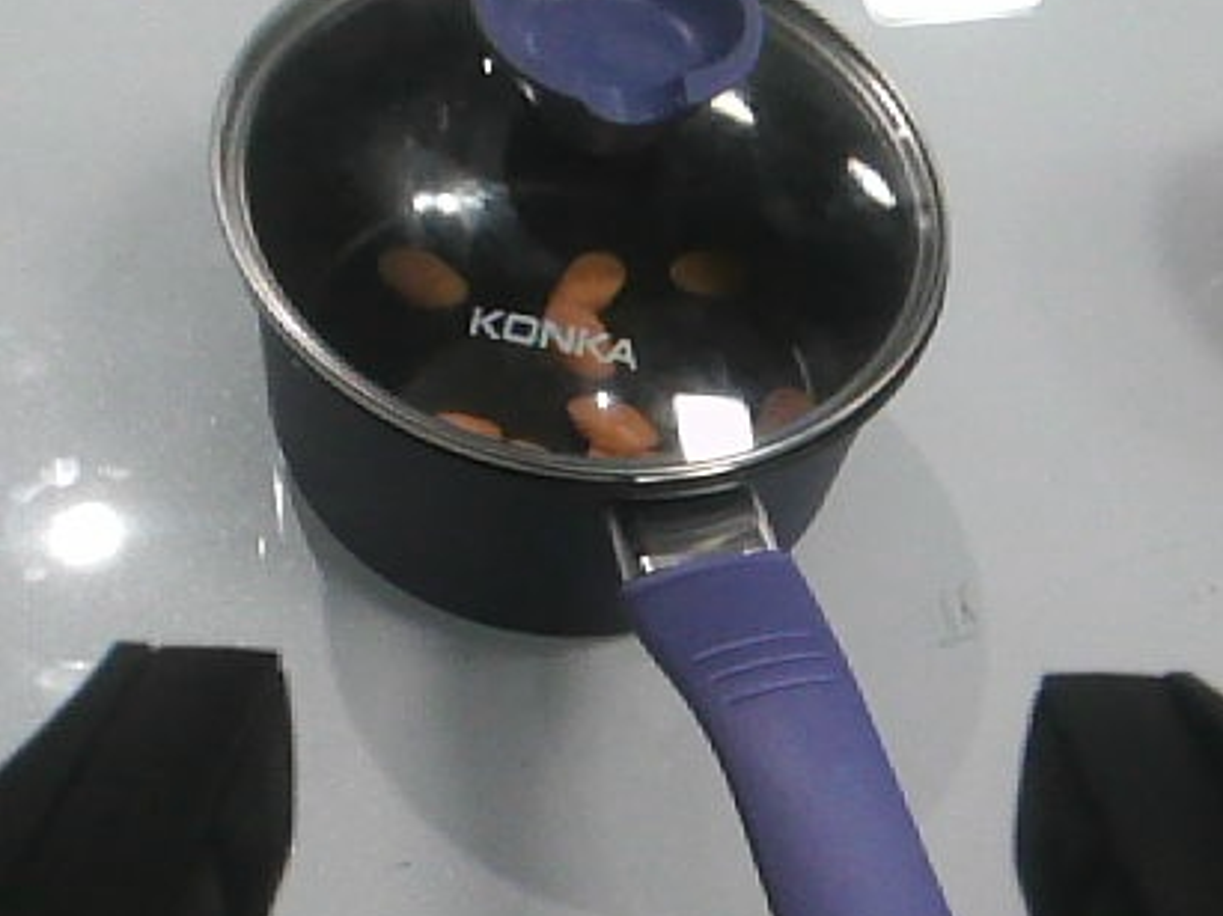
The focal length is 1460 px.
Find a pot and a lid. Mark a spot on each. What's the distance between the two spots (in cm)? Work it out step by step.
Pot: at (549, 346), depth ~ 36.2 cm
Lid: at (694, 301), depth ~ 37.4 cm
Offset across the image ~ 3.8 cm
Depth offset = 37.4 - 36.2 = 1.2 cm
Straight-line distance = sqrt(offset across the image**2 + depth offset**2) = sqrt(3.8**2 + 1.2**2) = 4.0 cm
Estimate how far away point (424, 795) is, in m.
0.349
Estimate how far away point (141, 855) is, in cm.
8.4
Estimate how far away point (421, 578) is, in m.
0.364
